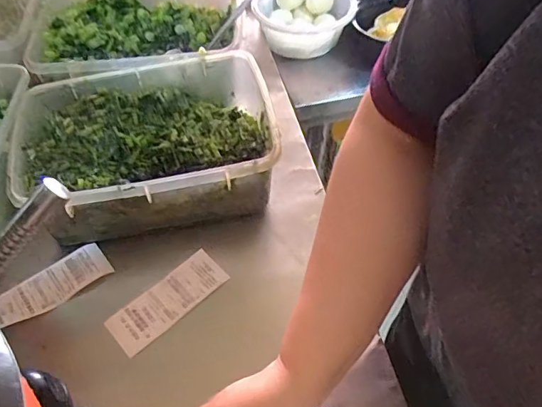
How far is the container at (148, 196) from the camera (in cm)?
60.9
